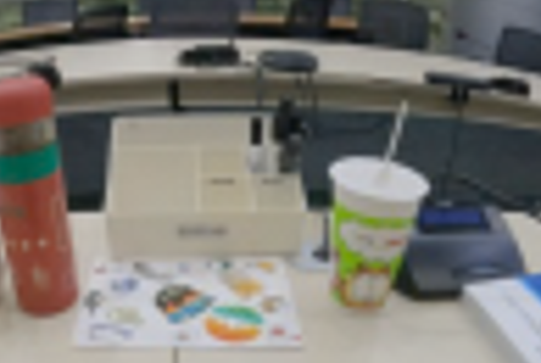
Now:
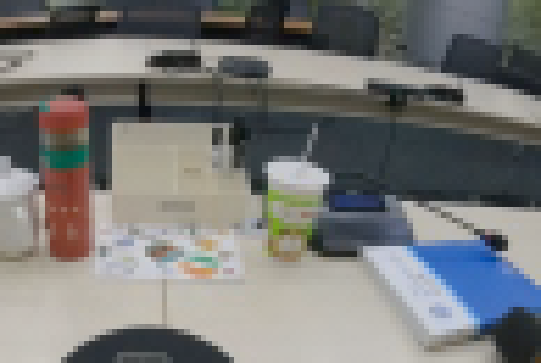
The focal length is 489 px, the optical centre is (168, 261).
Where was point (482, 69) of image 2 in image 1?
[536, 64]
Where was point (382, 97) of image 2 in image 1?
[443, 91]
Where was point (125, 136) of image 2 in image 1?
[130, 133]
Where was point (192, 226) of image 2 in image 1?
[224, 258]
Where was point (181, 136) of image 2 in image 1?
[208, 132]
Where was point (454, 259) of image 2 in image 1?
out of view
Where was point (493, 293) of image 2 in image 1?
out of view
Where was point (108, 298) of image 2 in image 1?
out of view
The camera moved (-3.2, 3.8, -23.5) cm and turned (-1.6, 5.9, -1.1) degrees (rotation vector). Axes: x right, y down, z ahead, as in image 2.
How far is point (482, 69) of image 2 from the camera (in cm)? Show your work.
In image 1: (536, 64)
Lens distortion: too large to triangulate
Estimated depth ~ 294.3 cm
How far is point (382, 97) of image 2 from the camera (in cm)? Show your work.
In image 1: (443, 91)
Lens distortion: too large to triangulate
Estimated depth ~ 172.7 cm
